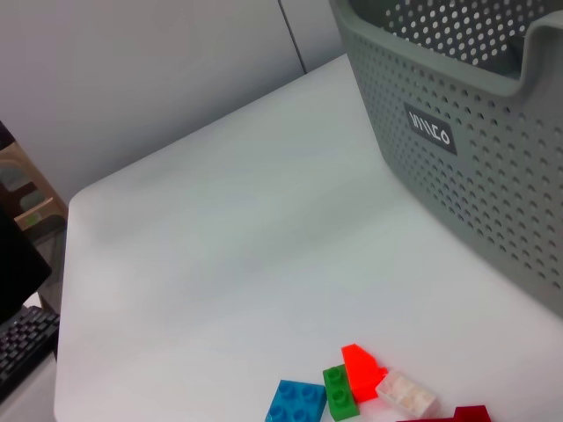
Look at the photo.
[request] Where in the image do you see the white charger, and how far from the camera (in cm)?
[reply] not visible
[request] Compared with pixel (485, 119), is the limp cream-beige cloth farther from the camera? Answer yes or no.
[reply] limp cream-beige cloth not found
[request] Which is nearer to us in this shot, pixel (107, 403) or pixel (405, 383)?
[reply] pixel (405, 383)
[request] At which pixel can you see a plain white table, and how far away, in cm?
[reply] (219, 255), 48.8 centimeters
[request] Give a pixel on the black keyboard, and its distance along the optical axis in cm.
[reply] (22, 352), 79.6 centimeters
